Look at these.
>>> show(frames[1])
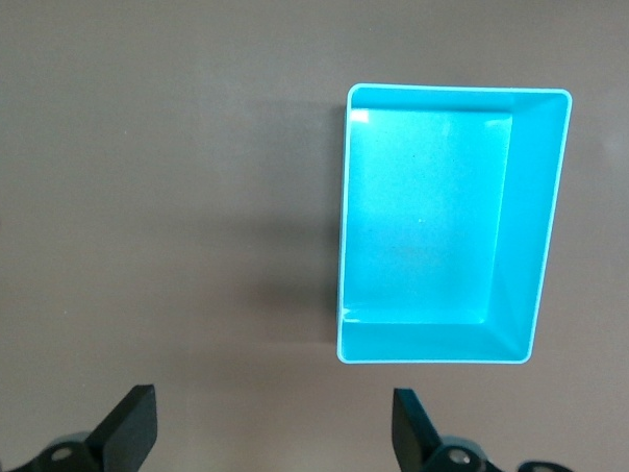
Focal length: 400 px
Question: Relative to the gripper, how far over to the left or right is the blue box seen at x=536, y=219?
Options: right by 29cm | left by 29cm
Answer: right by 29cm

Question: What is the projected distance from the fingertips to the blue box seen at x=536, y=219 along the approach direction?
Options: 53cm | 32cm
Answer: 32cm

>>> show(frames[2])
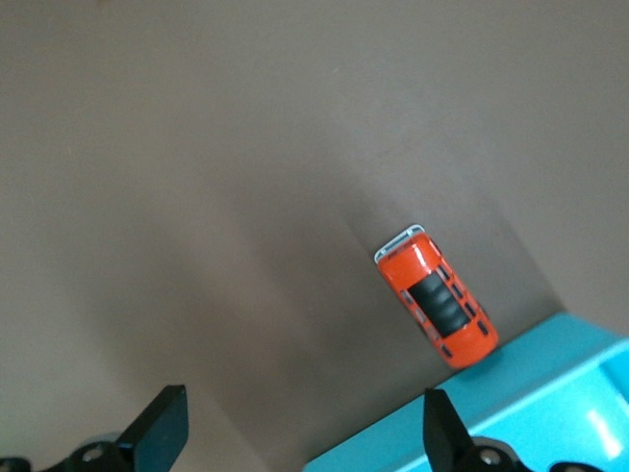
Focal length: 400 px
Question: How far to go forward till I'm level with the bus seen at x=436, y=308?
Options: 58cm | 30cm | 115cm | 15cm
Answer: 15cm

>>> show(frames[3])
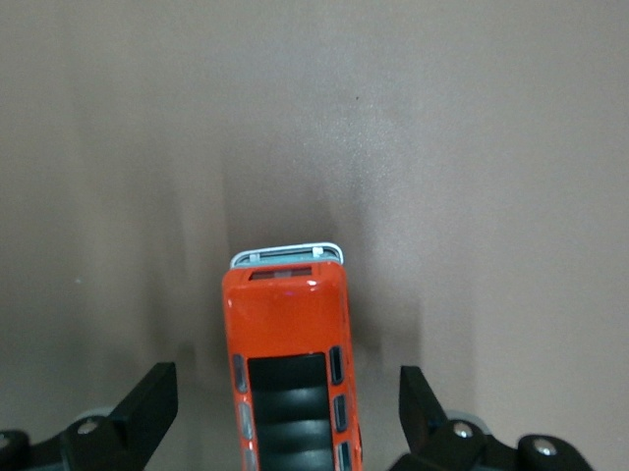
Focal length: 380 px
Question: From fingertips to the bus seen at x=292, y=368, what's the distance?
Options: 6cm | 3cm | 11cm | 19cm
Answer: 3cm

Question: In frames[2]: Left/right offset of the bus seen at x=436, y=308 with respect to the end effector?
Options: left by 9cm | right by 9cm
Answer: right by 9cm

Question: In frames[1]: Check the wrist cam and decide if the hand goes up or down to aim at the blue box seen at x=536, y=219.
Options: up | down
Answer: up

